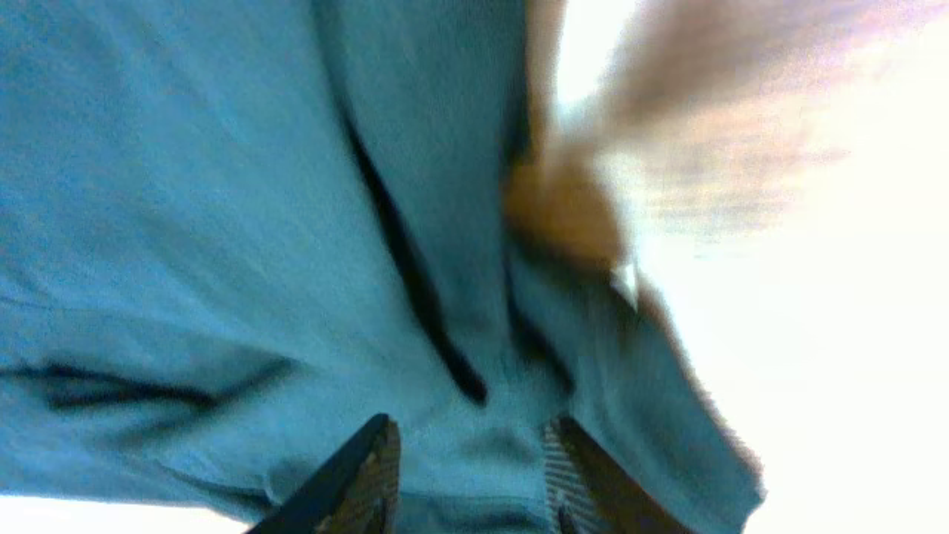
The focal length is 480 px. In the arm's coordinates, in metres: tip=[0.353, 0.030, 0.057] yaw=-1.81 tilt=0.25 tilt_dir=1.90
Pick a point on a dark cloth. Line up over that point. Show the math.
Dark cloth: pixel (215, 328)
Spot straight below the gripper: (514, 276)
Gap right in the image ≈ -0.113 m
Gap up in the image ≈ -0.039 m
Image right, in the arm's axes = (cos(yaw), sin(yaw)) = (cos(-1.81), sin(-1.81)) = (-0.237, -0.972)
Image up, in the arm's axes = (-sin(yaw), cos(yaw)) = (0.972, -0.237)
Move = gap right * image right + gap up * image up = -0.113 * (-0.237, -0.972) + (-0.039) * (0.972, -0.237) = (-0.011, 0.119) m
New position = tip + move = (0.353, 0.030) + (-0.011, 0.119) = (0.342, 0.149) m
Length of the move = sqrt((-0.011)^2 + 0.119^2) = 0.120 m
Lined up to begin with (within 0.02 m)? 0.120 >= 0.02, so no
